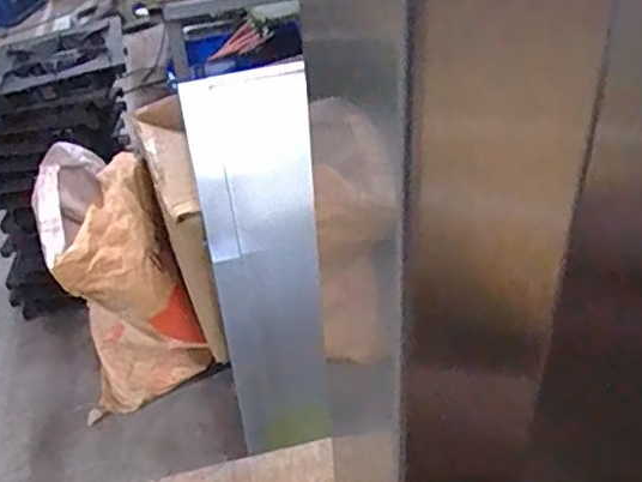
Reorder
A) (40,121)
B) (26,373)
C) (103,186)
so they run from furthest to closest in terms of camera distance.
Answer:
1. (26,373)
2. (40,121)
3. (103,186)

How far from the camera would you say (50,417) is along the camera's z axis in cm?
156.6

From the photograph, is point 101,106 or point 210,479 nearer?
point 210,479

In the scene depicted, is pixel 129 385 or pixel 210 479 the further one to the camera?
pixel 129 385

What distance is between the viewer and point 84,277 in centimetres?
123.7

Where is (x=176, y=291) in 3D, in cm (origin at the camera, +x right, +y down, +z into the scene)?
(-27.1, 9.6, 136.5)

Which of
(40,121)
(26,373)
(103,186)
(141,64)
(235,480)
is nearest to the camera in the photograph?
(235,480)

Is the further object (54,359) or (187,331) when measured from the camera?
(54,359)

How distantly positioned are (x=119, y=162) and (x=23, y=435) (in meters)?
0.63

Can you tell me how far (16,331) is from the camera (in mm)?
1736

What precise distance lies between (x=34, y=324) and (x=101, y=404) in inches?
12.77

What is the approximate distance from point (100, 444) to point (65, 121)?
2.238 ft

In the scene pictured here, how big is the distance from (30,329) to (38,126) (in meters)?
0.52

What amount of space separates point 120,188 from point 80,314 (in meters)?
0.57

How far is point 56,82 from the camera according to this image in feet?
5.02

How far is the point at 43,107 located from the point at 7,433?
68.8cm

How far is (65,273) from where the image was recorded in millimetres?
1212

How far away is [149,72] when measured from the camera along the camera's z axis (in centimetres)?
278.6

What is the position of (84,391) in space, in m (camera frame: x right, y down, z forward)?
(-0.526, 0.334, 1.611)

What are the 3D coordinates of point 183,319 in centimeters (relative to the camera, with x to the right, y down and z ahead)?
(-26.3, 15.0, 139.2)

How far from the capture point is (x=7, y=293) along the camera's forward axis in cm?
178.3

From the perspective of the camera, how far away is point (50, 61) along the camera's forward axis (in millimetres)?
1640

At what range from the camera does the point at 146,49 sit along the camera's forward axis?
2.74m
